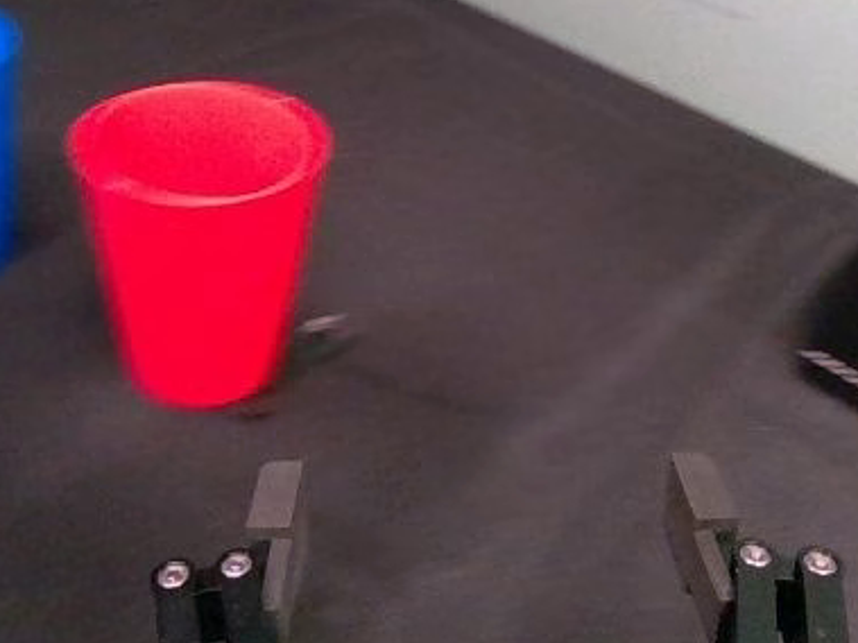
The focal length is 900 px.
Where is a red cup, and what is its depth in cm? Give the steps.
Location: (198, 175)
Endpoints: (183, 82), (262, 387)
Apparent size = sqrt((262 - 183)**2 + (387 - 82)**2) = 315 px
Real size ~ 9.5 cm
Depth = focal length * real size / apparent size = 900 * 9.5 / 315 = 27.1 cm
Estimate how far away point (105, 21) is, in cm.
47.8
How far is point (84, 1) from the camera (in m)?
0.493
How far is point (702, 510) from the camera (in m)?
0.161
